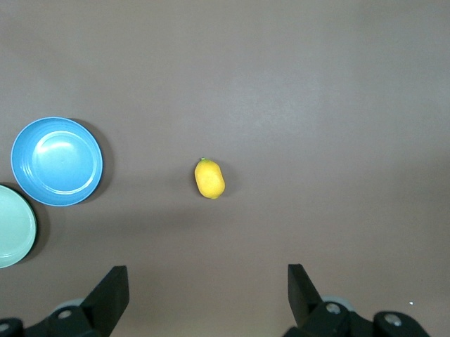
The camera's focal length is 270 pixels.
[request] What's the approach distance from the fingertips to the lemon, in cm?
[reply] The forward distance from the fingertips along the gripper's axis to the lemon is 41.0 cm.
[request] Is the robot's tool lined up with the lemon, allowing 1 cm of error? (yes/no)
[reply] No
